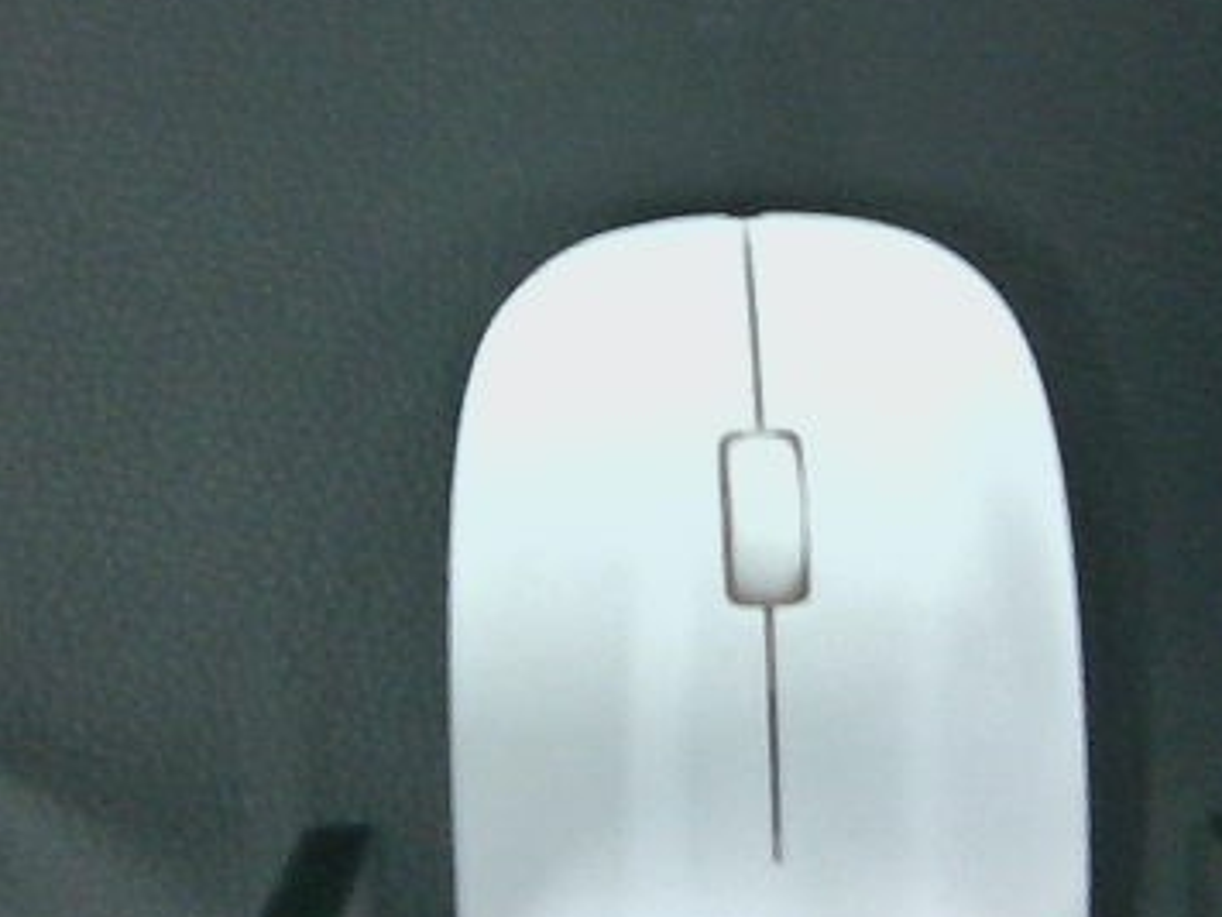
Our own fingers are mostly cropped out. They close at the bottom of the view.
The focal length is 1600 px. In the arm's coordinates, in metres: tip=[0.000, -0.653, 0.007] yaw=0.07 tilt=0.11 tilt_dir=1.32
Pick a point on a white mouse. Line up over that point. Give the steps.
White mouse: at (767, 685)
Spot straight below the gripper: (780, 880)
Error right in the image ≈ -0.002 m
Error up in the image ≈ 0.024 m
Image right, in the arm's axes = (cos(yaw), sin(yaw)) = (cos(0.07), sin(0.07)) = (0.998, 0.070)
Image up, in the arm's axes = (-sin(yaw), cos(yaw)) = (-0.070, 0.998)
Move = error right × image right + error up × image up = -0.002 × (0.998, 0.070) + 0.024 × (-0.070, 0.998) = (-0.004, 0.024) m
New position = tip + move = (0.000, -0.653) + (-0.004, 0.024) = (-0.004, -0.629) m
Distance to move = √((-0.004)² + 0.024²) = 0.024 m
Already lined up (within 0.02 m)? 0.024 ≥ 0.02, so no
